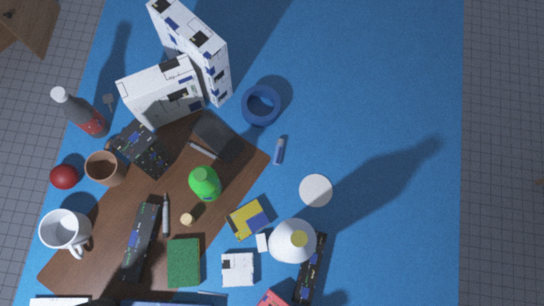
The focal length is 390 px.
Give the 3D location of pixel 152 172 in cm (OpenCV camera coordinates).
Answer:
(-29.2, 4.8, 94.2)

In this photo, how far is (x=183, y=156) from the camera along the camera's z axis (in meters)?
1.033

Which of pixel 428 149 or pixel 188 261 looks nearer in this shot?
pixel 188 261

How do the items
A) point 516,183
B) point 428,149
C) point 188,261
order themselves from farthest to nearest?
point 516,183
point 428,149
point 188,261

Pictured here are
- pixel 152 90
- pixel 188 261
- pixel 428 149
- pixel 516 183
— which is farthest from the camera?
pixel 516 183

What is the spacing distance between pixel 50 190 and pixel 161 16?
53.7cm

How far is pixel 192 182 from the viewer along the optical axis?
867mm

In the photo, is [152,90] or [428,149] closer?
[152,90]

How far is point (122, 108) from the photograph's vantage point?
1061 millimetres

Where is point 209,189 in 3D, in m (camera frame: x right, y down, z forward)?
(-0.142, 0.082, 0.875)

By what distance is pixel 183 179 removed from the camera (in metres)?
1.017

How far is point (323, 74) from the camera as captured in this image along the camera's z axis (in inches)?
44.01

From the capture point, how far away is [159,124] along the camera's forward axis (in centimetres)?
104.0

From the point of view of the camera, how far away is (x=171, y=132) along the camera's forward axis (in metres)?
1.048

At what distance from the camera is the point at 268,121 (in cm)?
102.5

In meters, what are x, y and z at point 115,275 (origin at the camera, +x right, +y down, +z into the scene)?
(-0.384, 0.301, 0.947)

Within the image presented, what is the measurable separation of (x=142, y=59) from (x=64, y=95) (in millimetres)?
324

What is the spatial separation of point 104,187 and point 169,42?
1.343 ft

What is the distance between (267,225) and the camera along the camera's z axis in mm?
993

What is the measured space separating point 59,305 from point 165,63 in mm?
617

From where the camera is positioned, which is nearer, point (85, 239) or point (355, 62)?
point (85, 239)

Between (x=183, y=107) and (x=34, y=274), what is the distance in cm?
54.5

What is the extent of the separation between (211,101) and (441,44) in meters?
0.709
